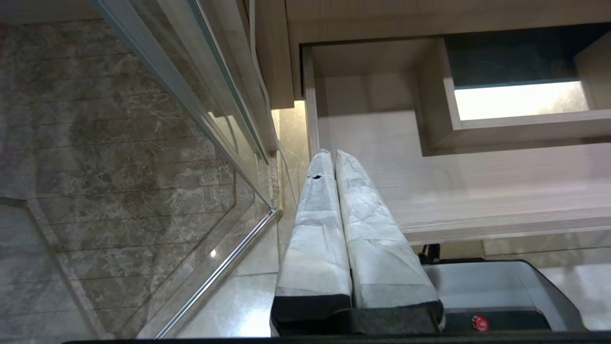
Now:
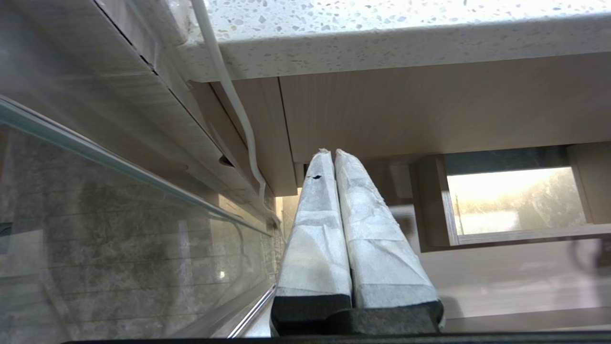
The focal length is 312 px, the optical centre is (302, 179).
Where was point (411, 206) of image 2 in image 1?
[412, 112]
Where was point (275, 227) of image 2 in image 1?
[272, 155]
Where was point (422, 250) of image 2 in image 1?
[423, 154]
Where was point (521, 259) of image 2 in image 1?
[525, 160]
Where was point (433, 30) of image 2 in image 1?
out of view
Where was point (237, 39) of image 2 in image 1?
out of view
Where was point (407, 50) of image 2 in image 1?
out of view
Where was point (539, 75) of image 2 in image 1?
out of view
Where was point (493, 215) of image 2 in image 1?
hidden
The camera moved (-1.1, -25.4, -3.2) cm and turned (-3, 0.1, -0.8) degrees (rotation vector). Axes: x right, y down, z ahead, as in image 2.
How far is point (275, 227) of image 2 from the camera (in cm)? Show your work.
Same point in image 1: (272, 155)
Lens distortion: small
Without the rotation = (272, 155) rotated by (3, -0.1, 0.8) degrees = (272, 138)
Disparity in y = 138 - 227 = -89 px
Pixels from centre = 138 - 179 = -41 px
Depth = (focal length · move down - pixels from centre · move ahead) / disparity = (312 · (-25.4) - (-41) · (-3.2)) / (-89) = (-7924.8 - 131.2) / (-89) = -8056 / (-89) = 90.5 cm
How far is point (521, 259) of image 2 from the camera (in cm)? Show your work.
Same point in image 1: (525, 160)
Lens distortion: small
Without the rotation = (525, 160) rotated by (3, -0.1, 0.8) degrees = (525, 147)
Disparity in y = 147 - 259 = -112 px
Pixels from centre = 147 - 179 = -32 px
Depth = (focal length · move down - pixels from centre · move ahead) / disparity = (312 · (-25.4) - (-32) · (-3.2)) / (-112) = (-7924.8 - 102.4) / (-112) = -8027.2 / (-112) = 71.7 cm
